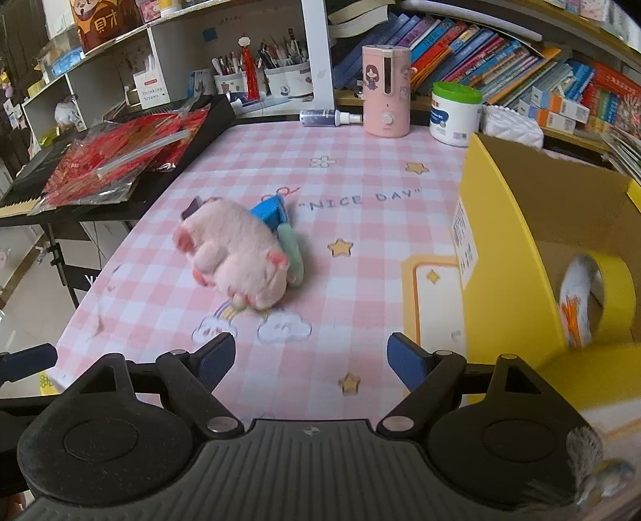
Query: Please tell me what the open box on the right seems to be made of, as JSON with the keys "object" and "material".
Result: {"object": "open box", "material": "cardboard"}
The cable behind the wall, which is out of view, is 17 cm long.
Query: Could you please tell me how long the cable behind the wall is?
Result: 17 cm
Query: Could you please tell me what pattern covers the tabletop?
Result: It has a pink and white checked pattern with stars and clouds.
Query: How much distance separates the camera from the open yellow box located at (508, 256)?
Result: About 15.5 centimeters
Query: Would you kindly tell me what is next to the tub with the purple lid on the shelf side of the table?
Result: The tub's lid is green, not purple; a pink cylindrical item is beside it.
